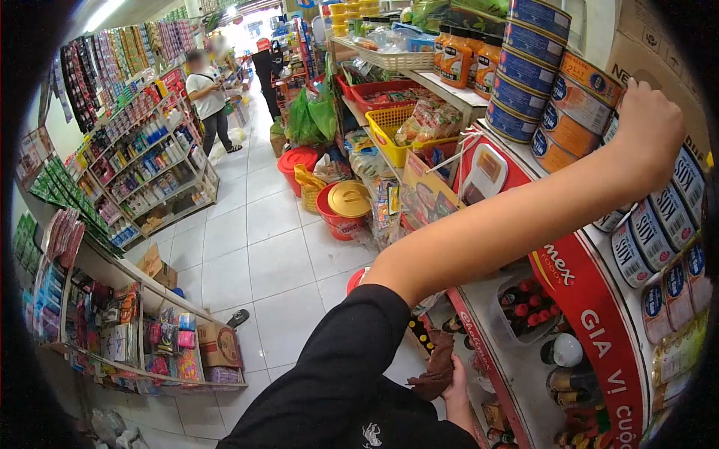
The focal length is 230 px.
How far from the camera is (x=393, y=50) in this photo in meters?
0.40

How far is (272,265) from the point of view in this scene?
159.5 centimetres

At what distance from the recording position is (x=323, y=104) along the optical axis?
3.942 ft

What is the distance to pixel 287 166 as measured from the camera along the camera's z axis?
1.69 metres

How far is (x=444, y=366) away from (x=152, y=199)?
2758 millimetres

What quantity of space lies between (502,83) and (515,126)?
6.3 centimetres

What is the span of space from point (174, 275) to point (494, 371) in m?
2.31

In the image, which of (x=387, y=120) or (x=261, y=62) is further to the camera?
(x=261, y=62)

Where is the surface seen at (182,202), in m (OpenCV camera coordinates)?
(-1.947, -0.246, 1.856)

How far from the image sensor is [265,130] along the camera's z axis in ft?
9.37

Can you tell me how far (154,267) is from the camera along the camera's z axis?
3.760ft

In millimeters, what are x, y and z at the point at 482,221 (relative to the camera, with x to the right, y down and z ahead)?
(75, -3, 138)

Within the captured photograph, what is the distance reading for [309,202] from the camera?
69.33 inches

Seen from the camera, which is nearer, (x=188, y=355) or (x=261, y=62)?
(x=188, y=355)

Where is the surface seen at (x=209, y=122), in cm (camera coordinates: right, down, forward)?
(-187.1, -121.6, 206.4)

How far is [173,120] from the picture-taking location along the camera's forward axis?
1.33 metres

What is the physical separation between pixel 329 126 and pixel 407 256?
136.3 cm

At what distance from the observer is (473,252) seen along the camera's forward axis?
0.14 meters

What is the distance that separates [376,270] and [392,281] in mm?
23

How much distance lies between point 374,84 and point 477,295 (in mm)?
1094
